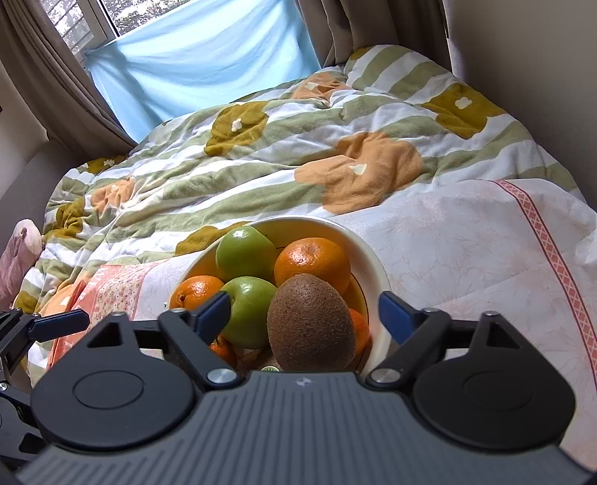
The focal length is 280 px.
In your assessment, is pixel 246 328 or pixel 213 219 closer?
pixel 246 328

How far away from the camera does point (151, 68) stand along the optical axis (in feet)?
3.65

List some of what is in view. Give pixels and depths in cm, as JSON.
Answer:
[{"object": "bowl", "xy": [376, 272], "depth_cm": 19.4}, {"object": "blue sheet", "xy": [201, 55], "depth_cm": 111.6}, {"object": "green apple", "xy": [250, 311], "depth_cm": 17.2}, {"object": "orange", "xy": [312, 261], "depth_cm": 19.7}, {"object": "brown kiwi", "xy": [310, 324], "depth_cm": 12.0}, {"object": "pale cloth", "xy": [466, 253], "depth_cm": 21.1}]

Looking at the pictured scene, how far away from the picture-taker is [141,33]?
0.96 m

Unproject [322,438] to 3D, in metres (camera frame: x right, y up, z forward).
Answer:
(0.004, -0.037, 0.039)

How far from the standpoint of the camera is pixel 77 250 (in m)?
0.79

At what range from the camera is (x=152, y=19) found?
935 millimetres

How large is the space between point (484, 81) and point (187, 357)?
1220 millimetres

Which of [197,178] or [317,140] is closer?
[317,140]

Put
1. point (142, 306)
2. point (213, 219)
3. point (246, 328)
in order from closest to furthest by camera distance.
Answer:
point (246, 328)
point (142, 306)
point (213, 219)

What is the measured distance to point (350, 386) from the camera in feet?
0.18

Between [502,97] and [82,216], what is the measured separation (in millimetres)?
1671

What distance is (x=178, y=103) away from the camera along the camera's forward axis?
1.27 metres

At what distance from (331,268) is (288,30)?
131.2cm

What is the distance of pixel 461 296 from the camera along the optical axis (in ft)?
0.63

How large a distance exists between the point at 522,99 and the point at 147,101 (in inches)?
67.59

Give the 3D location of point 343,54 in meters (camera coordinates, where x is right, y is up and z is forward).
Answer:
(0.165, 0.709, 0.954)

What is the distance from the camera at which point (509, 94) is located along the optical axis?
684mm
